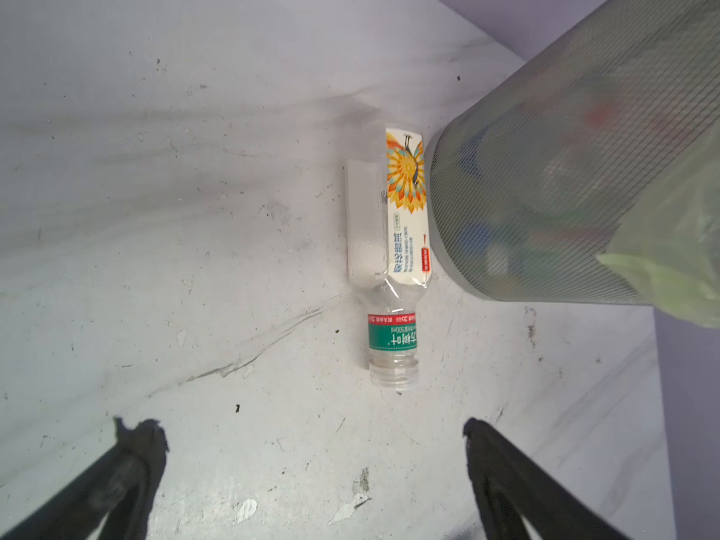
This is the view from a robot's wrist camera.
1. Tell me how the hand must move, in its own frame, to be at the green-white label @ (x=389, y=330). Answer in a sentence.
Measured from the fingertips in the tool frame, the green-white label @ (x=389, y=330) lies 57 mm to the right, 65 mm down and 132 mm forward.
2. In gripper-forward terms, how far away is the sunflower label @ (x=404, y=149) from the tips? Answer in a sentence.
To be level with the sunflower label @ (x=404, y=149), the gripper must still advance 193 mm.
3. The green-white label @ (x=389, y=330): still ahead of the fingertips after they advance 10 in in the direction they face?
No
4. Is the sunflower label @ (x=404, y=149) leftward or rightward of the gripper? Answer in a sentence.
To grasp the sunflower label @ (x=404, y=149), the jaws have to slide right.
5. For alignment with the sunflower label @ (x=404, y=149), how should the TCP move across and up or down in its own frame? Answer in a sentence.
The sideways and vertical offset from the gripper's axis to the sunflower label @ (x=404, y=149) is 69 mm to the right and 56 mm up.
